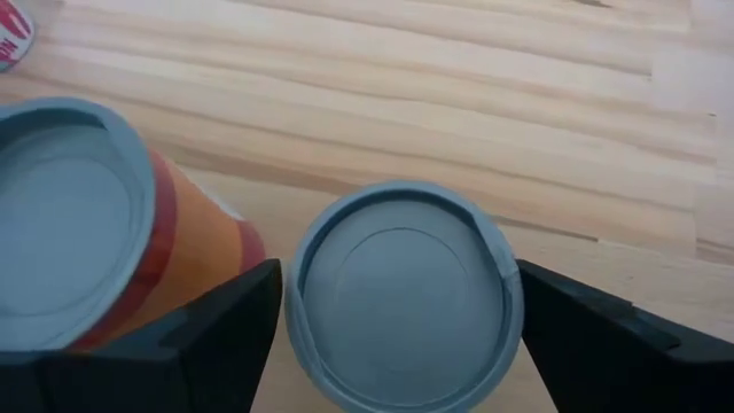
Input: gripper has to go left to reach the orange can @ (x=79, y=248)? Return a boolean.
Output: true
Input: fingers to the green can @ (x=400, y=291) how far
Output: 1.2 centimeters
